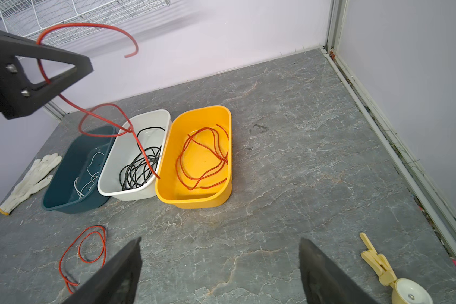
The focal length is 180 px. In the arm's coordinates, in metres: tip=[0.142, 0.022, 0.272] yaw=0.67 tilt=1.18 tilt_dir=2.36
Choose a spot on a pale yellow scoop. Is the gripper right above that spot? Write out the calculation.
Pale yellow scoop: pixel (412, 301)
Going straight down, the gripper lands at: (263, 288)
Error right in the picture ≈ 0.172 m
Error up in the picture ≈ -0.019 m
Picture right, in the arm's axes = (cos(yaw), sin(yaw)) = (cos(0.67), sin(0.67)) = (0.784, 0.621)
Picture up, in the arm's axes = (-sin(yaw), cos(yaw)) = (-0.621, 0.784)
Move = error right × picture right + error up × picture up = 0.172 × (0.784, 0.621) + (-0.019) × (-0.621, 0.784) = (0.147, 0.092) m
Target = tip + move = (0.142, 0.022) + (0.147, 0.092) = (0.289, 0.114) m
Distance to move = √(0.147² + 0.092²) = 0.173 m
Lined up (within 0.02 m)? 0.173 ≥ 0.02, so no
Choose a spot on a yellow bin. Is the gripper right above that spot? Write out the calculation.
Yellow bin: pixel (199, 160)
Going straight down, the gripper lands at: (263, 288)
Error right in the picture ≈ -0.121 m
Error up in the picture ≈ 0.250 m
Picture right, in the arm's axes = (cos(yaw), sin(yaw)) = (cos(0.67), sin(0.67)) = (0.784, 0.621)
Picture up, in the arm's axes = (-sin(yaw), cos(yaw)) = (-0.621, 0.784)
Move = error right × picture right + error up × picture up = -0.121 × (0.784, 0.621) + 0.250 × (-0.621, 0.784) = (-0.250, 0.121) m
Target = tip + move = (0.142, 0.022) + (-0.250, 0.121) = (-0.108, 0.143) m
Distance to move = √((-0.250)² + 0.121²) = 0.278 m
Lined up (within 0.02 m)? 0.278 ≥ 0.02, so no
